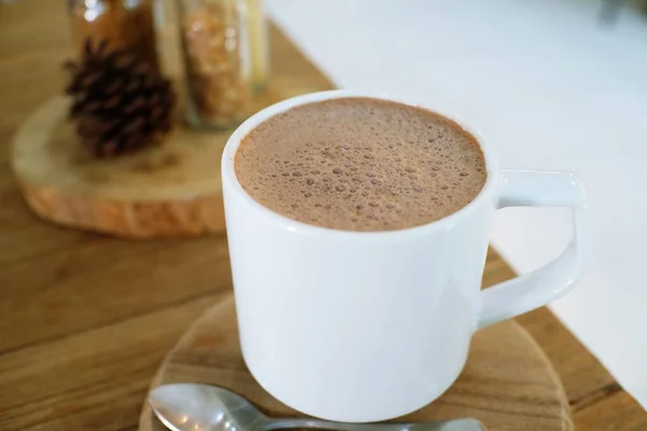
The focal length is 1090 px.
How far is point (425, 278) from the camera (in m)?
0.33
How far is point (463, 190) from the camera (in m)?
0.34
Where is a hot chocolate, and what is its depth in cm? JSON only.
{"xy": [360, 165], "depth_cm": 35.3}
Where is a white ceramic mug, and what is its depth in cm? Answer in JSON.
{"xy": [381, 291], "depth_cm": 32.7}
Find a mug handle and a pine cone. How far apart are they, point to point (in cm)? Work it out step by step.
Mug handle: at (555, 268), depth ≈ 36.7 cm
Pine cone: at (119, 101), depth ≈ 52.2 cm
Gap across the image ≈ 19.1 cm
Depth gap = 52.2 − 36.7 = 15.5 cm
Total distance = √(gap across the image² + depth gap²) = √(19.1² + 15.5²) = 24.6 cm
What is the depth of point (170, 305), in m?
0.45
